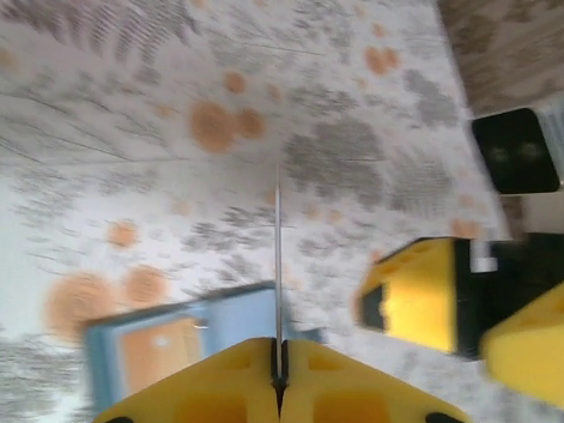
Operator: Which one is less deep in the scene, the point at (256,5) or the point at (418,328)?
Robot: The point at (418,328).
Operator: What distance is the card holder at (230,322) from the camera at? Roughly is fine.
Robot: 33 centimetres.
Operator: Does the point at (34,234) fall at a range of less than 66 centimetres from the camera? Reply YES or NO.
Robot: YES.
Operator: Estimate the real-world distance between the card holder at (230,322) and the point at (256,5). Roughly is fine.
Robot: 31 centimetres.
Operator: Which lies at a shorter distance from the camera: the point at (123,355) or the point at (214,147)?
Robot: The point at (123,355).
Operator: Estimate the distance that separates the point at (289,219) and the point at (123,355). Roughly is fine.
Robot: 18 centimetres.
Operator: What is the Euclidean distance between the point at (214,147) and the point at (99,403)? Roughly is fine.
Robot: 20 centimetres.
